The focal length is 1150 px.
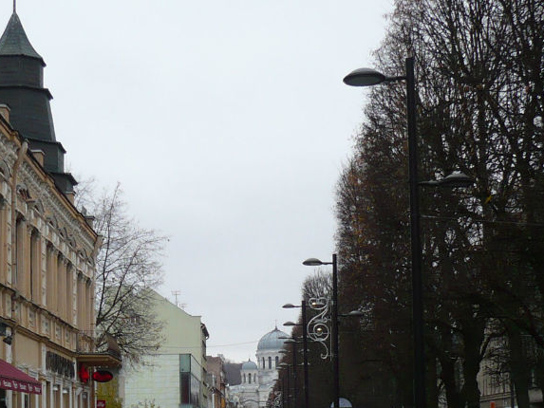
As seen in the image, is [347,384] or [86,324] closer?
[86,324]

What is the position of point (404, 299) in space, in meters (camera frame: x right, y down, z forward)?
(3.49, 2.52, 30.53)

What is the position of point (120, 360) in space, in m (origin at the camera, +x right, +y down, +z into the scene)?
(-6.25, 6.42, 46.97)

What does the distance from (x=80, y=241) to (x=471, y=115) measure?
24.7 metres

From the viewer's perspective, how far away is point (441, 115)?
80.3 ft

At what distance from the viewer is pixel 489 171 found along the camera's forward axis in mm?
23629

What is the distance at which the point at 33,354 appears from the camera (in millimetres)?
34550

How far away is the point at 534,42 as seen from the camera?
51.8ft

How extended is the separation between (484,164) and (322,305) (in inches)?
1301

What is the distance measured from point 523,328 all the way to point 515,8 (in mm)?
5494

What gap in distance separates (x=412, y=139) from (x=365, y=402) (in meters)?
56.0

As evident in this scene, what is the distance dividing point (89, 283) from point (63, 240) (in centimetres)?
707

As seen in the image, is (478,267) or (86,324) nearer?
(478,267)

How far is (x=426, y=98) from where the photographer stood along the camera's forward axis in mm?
27049

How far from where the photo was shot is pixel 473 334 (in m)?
28.5

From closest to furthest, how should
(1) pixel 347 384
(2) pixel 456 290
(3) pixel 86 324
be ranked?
(2) pixel 456 290
(3) pixel 86 324
(1) pixel 347 384

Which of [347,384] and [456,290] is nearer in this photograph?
[456,290]

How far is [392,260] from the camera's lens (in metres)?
30.5

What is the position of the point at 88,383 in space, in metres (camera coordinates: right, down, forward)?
(-7.22, 7.08, 44.81)

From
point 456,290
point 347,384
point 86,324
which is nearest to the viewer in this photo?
point 456,290

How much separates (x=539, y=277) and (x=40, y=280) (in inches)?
811

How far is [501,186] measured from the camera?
2297 cm

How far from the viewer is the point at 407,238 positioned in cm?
2890
